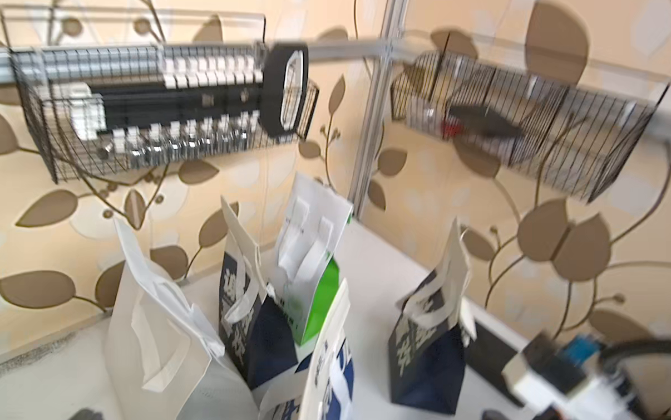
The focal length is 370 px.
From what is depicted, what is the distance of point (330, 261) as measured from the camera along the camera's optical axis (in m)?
0.597

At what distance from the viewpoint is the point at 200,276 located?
760mm

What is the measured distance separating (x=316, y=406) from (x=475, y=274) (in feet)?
2.180

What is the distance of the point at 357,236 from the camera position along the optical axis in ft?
3.141

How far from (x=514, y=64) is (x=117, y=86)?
675 millimetres

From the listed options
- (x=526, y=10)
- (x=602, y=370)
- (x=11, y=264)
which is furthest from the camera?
(x=526, y=10)

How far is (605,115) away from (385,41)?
0.440 meters

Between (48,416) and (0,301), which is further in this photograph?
(0,301)

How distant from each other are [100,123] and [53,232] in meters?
0.269

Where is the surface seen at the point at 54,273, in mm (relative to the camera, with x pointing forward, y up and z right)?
(553, -97, -458)

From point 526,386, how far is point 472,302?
628mm

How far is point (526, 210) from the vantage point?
0.793 meters

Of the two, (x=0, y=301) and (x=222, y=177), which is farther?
(x=222, y=177)

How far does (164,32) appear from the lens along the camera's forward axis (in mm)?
534

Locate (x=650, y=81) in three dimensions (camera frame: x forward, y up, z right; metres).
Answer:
(0.618, 0.177, 0.459)

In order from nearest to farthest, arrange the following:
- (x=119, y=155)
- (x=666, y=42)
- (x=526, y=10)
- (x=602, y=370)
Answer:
(x=602, y=370) < (x=119, y=155) < (x=666, y=42) < (x=526, y=10)

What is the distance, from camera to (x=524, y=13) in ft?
2.319

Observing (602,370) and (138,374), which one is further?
(138,374)

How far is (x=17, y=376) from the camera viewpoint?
50.3 centimetres

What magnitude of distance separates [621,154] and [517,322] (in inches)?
15.18

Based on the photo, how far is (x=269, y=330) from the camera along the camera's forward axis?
538 mm

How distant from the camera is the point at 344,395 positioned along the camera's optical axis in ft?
1.428

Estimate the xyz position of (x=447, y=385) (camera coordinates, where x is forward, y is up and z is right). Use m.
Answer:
(0.568, -0.242, 0.160)
